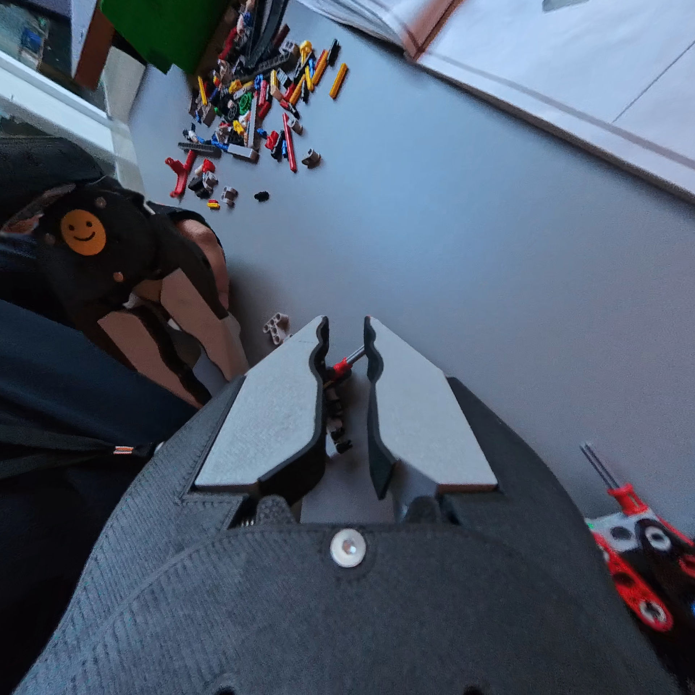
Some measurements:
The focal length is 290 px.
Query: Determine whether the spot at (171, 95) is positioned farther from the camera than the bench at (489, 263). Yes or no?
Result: yes
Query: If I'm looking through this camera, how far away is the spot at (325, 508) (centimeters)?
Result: 18.9 cm
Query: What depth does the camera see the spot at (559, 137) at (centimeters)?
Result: 13.4 cm
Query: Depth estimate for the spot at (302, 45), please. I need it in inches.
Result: 9.8 in
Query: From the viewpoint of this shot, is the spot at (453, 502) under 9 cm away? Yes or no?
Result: yes
